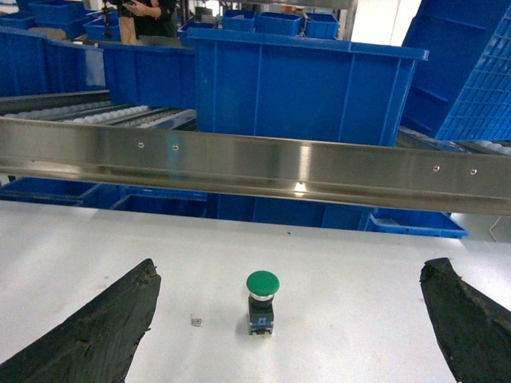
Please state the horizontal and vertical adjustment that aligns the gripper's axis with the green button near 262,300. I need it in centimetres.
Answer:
Left by 1.0 centimetres / down by 21.7 centimetres
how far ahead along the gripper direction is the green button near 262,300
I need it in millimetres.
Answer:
181 millimetres
